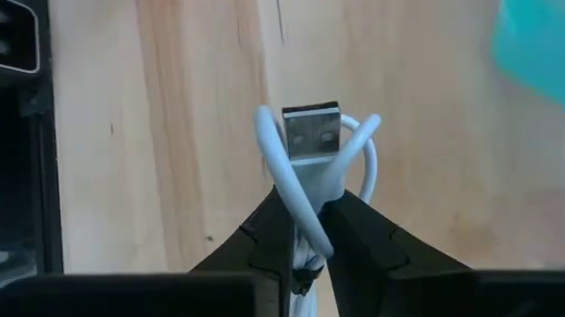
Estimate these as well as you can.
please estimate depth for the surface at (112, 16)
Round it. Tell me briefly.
Depth: 22 centimetres.
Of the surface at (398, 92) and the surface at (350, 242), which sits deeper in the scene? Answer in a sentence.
The surface at (398, 92), it's more distant.
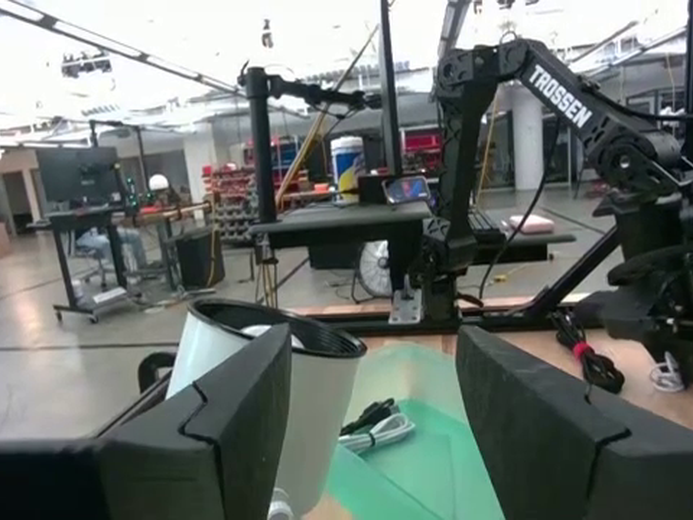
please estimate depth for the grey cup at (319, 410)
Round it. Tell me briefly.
Depth: 25 centimetres.
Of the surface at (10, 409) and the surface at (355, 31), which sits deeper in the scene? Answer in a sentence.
The surface at (355, 31), it's more distant.
